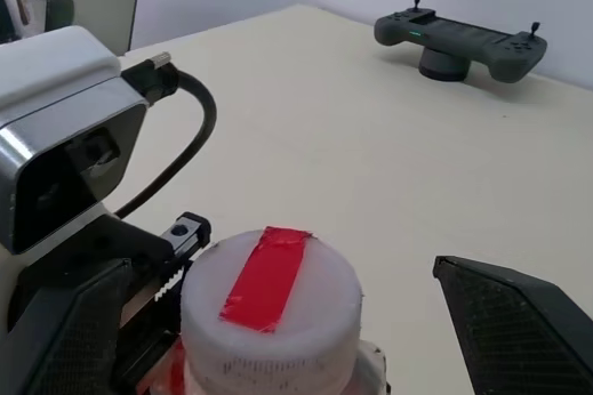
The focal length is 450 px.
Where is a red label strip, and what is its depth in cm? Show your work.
Pixel: (256, 304)
Edge pixels: (244, 267), (292, 286)
Span in the image = sqrt((292 - 244)^2 + (286 - 267)^2) = 52 px
True span: about 1.2 cm
Distance = focal length * true span / span in the image = 450 * 1.2 / 52 = 10.4 cm
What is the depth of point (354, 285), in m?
0.099
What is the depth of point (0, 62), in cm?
10.2
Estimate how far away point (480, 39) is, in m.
0.547
